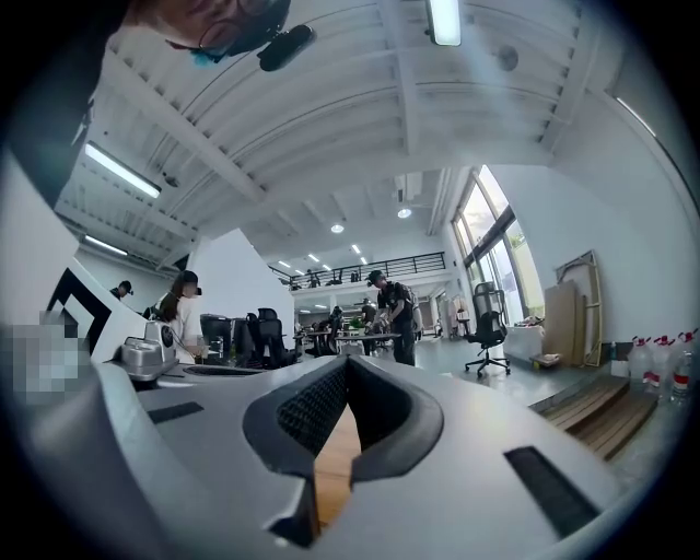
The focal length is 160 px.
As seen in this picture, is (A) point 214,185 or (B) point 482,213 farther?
(B) point 482,213

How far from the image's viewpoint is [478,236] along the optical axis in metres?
3.853

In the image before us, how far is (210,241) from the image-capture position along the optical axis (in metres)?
2.436

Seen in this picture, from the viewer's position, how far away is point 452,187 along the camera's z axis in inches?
159.17

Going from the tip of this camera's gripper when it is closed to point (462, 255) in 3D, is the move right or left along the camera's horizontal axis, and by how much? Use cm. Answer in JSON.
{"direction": "right", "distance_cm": 374.5}

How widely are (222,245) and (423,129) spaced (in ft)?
12.198

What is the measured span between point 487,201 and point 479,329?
3.099 metres

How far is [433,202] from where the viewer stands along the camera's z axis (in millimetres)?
5056

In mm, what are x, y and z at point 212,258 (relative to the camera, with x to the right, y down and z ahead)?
(-2545, -328, 2511)

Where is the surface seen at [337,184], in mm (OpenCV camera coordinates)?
(-149, -1028, 1693)

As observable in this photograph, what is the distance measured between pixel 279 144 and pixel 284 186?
0.527m

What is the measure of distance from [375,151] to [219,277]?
333.6cm

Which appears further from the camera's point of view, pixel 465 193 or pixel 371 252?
pixel 371 252

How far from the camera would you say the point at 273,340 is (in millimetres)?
1991

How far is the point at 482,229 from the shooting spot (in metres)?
3.568

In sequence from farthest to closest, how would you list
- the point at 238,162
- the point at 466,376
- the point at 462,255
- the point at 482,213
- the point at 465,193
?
the point at 462,255
the point at 465,193
the point at 482,213
the point at 466,376
the point at 238,162

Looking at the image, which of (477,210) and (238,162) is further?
(477,210)

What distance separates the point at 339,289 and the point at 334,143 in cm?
543.4

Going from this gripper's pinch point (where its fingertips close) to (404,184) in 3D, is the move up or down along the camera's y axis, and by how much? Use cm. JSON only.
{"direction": "up", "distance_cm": 282.3}

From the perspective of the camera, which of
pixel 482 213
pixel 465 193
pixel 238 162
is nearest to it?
pixel 238 162

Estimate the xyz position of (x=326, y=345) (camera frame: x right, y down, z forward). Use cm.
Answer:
(-41.9, 118.5, 270.2)

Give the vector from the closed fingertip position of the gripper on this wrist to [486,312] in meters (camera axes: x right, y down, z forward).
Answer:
(1.764, 0.413, 1.656)

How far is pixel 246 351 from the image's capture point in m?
2.917

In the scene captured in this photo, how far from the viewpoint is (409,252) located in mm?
6428

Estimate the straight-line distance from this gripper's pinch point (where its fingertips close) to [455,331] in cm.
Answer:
587.6

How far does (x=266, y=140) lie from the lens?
1.238 meters

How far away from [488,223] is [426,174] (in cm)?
227.7
